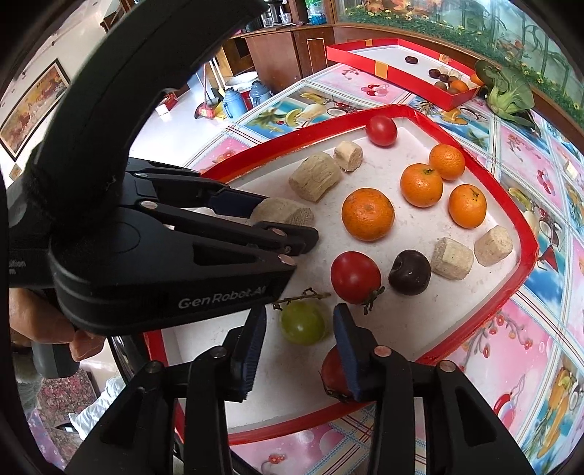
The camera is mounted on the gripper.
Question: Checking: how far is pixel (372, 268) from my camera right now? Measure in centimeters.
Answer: 12.4 cm

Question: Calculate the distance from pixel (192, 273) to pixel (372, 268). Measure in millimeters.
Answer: 99 mm

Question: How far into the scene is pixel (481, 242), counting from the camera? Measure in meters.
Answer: 0.126 m

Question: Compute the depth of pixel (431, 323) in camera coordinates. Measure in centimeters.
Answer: 12.4 cm

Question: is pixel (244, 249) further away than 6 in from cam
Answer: No

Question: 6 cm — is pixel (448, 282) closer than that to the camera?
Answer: No

